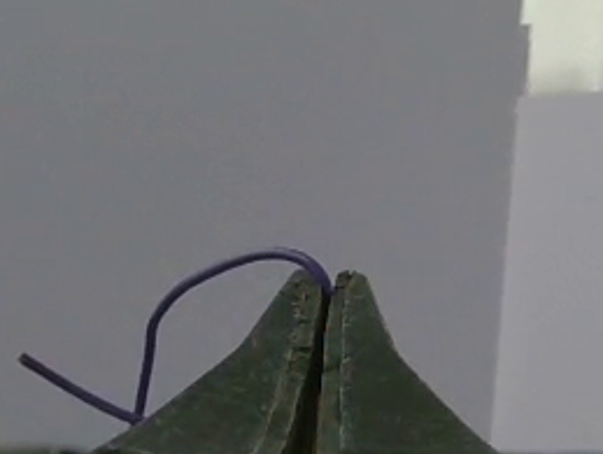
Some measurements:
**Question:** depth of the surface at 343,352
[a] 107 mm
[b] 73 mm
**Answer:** [a] 107 mm

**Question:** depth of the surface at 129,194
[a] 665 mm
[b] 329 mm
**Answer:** [a] 665 mm

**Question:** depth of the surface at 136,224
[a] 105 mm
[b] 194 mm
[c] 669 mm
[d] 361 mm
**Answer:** [c] 669 mm

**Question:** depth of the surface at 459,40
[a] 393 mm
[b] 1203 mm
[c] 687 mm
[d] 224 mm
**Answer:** [c] 687 mm

